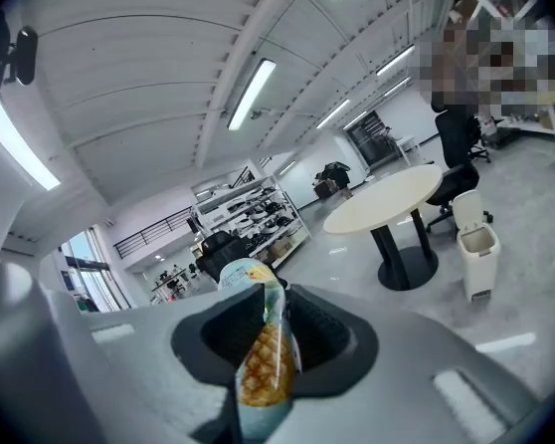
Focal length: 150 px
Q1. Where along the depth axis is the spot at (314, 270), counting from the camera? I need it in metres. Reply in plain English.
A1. Depth: 2.10 metres.

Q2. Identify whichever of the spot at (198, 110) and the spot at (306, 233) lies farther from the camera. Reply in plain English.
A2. The spot at (306, 233) sits farther back.

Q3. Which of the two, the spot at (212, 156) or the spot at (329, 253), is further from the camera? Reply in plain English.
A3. The spot at (212, 156) lies farther out.

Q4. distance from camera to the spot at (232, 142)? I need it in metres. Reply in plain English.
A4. Estimated at 2.87 metres.

